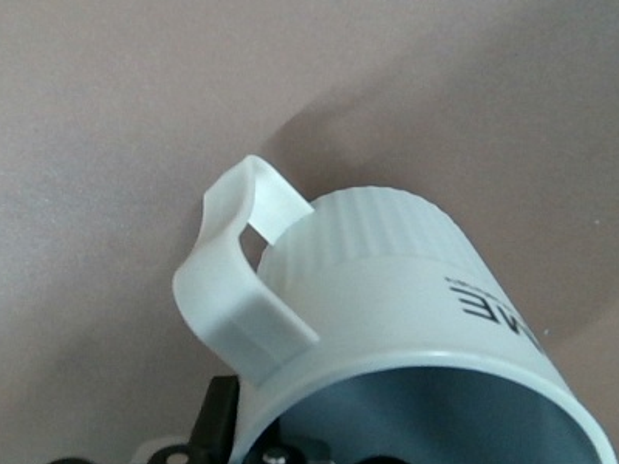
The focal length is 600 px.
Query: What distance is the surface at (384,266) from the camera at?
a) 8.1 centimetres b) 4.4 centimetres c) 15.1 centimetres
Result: c
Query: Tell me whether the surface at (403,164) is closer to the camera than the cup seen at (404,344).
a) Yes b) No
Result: b
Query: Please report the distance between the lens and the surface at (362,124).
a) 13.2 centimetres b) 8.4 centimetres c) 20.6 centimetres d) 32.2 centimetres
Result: c
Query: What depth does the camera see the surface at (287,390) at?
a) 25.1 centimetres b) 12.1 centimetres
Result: b
